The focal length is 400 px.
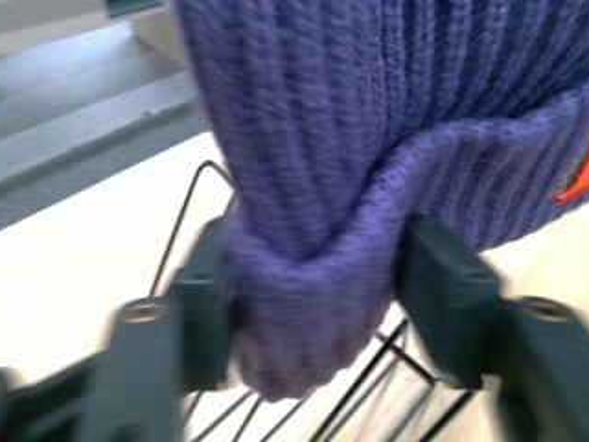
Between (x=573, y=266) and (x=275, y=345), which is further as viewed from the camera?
(x=573, y=266)

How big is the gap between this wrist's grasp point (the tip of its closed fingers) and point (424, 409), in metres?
0.254

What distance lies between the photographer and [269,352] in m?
0.091

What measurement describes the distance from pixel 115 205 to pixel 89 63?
5.113ft

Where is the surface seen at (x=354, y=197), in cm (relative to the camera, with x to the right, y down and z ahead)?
(1.6, -0.6, 10.6)

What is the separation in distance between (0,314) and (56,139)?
1.209m

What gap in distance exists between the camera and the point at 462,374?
0.259 feet

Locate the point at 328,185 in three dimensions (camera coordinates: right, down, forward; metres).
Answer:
(0.008, -0.009, 0.098)

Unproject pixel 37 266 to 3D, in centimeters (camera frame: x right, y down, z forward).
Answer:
(-23.2, 4.1, 35.0)

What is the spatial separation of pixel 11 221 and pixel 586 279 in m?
1.277

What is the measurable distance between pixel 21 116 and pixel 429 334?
1.684m

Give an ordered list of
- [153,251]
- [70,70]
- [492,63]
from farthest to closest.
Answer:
[70,70], [153,251], [492,63]

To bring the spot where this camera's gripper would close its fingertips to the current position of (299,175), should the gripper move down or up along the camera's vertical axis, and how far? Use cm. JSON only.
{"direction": "up", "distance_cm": 1.8}

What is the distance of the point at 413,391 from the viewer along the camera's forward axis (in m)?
0.315

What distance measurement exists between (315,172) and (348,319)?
0.037 meters

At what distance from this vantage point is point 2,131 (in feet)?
4.318

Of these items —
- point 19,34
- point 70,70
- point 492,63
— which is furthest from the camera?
point 70,70

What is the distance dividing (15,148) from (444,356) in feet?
5.066

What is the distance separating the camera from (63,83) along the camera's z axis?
153.3 cm

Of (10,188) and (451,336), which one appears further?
(10,188)

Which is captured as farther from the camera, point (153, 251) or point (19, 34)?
point (19, 34)

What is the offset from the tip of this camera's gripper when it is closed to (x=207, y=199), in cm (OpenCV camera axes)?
(-10.0, -3.0, 31.5)

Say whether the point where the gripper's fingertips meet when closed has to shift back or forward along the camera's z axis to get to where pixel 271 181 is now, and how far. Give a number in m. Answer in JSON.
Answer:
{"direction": "back", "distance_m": 0.021}

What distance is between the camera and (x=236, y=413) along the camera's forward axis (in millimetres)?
289

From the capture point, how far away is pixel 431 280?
0.082 meters

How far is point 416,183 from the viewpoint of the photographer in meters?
0.100

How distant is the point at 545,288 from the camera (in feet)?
1.302
